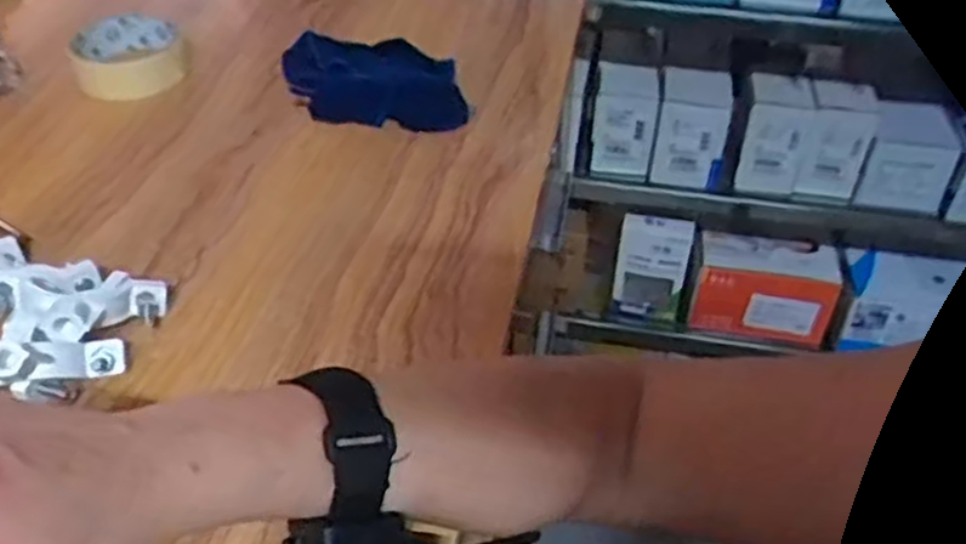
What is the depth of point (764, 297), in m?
1.034
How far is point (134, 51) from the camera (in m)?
0.658
